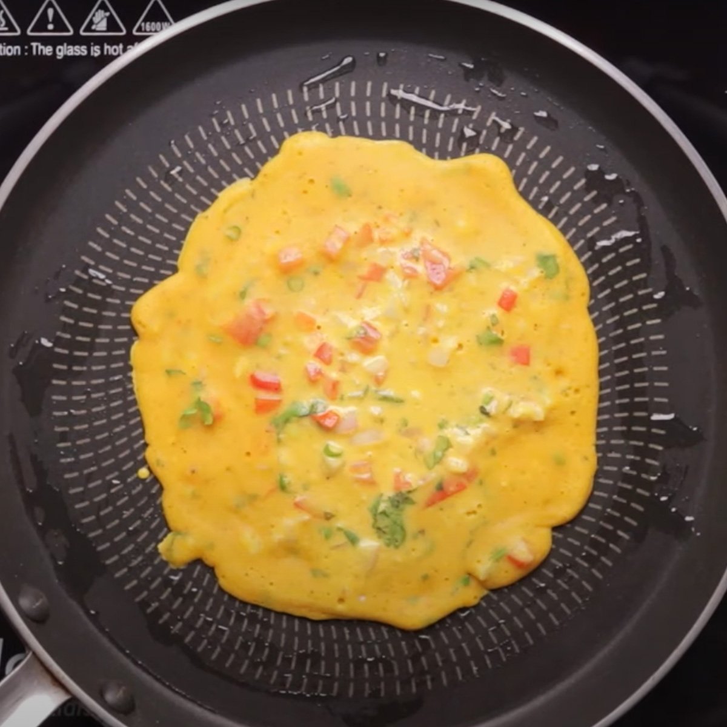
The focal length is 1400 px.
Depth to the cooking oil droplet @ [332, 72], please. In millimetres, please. 481 mm
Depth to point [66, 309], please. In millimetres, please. 476 mm
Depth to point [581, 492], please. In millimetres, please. 469 mm
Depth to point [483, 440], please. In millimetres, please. 462 mm
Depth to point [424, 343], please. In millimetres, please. 465 mm
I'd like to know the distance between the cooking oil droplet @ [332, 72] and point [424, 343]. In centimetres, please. 10.0 cm
